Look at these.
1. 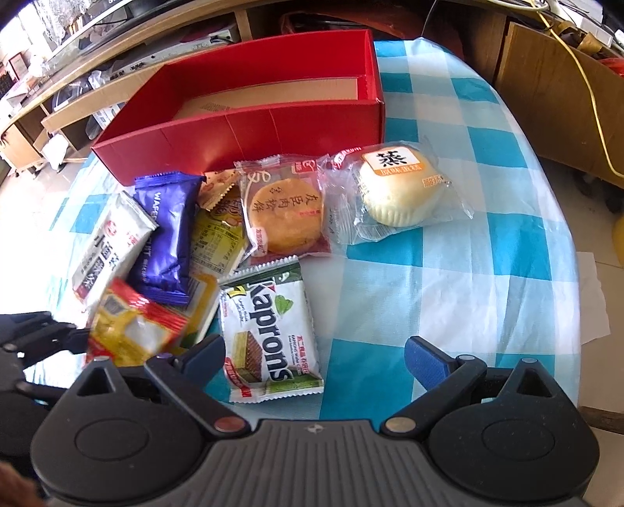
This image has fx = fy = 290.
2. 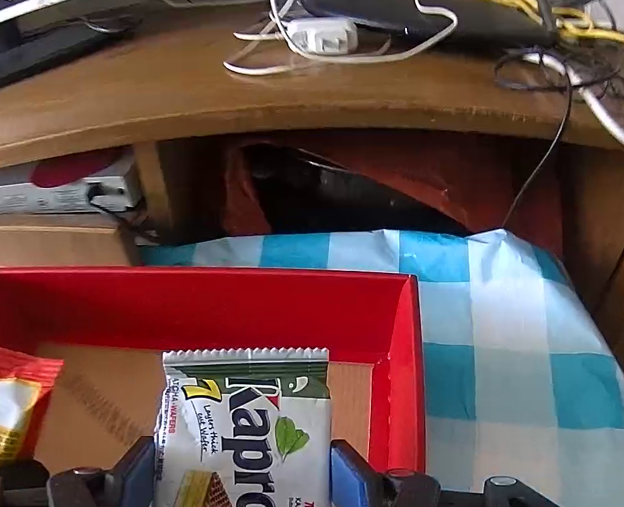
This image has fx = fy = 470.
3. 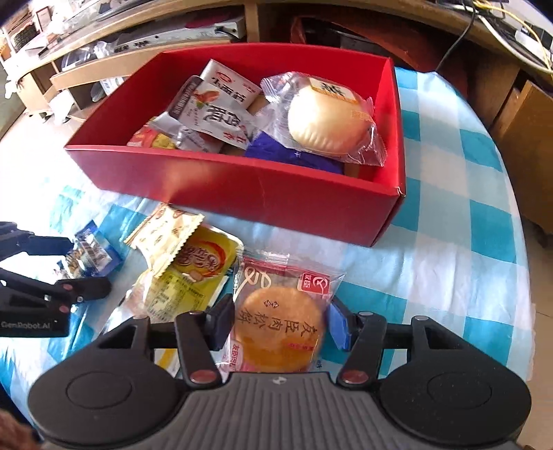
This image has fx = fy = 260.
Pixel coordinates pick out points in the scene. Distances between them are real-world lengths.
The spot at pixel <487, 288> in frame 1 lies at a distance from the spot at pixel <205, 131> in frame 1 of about 24.3 centimeters.
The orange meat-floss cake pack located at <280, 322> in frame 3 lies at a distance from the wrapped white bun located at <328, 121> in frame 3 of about 12.7 centimeters.
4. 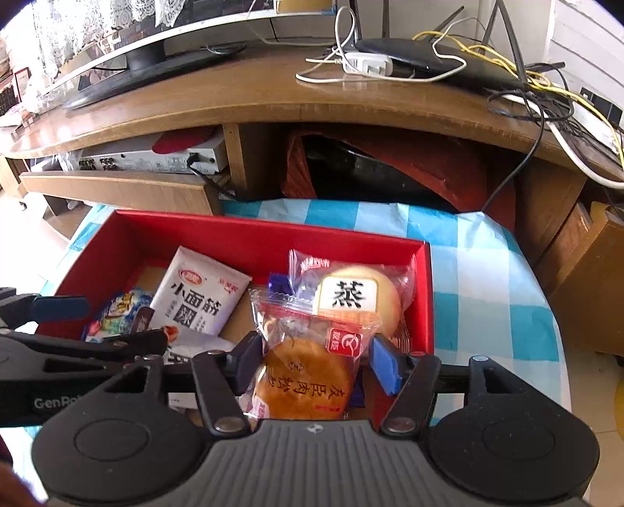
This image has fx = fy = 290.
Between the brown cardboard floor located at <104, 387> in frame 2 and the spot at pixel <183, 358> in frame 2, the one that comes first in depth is the spot at pixel <183, 358> in frame 2.
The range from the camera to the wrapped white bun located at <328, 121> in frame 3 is 15.6 centimeters.
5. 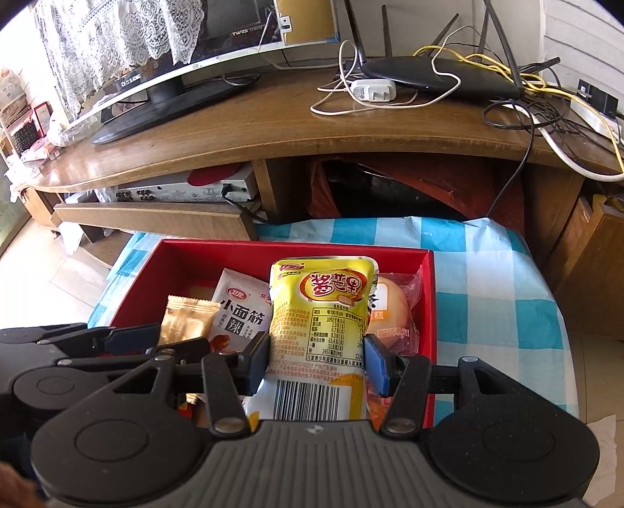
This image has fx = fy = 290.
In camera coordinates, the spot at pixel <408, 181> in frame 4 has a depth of 33.6 centimeters.
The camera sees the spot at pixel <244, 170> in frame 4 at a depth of 30.5 centimeters.
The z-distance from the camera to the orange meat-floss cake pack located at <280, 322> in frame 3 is 12.5 centimeters.
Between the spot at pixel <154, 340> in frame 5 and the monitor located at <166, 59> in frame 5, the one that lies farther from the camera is the monitor located at <166, 59> in frame 5.
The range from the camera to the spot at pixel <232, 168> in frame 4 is 30.7 centimeters.
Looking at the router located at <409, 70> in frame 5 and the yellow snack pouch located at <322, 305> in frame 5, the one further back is the router.
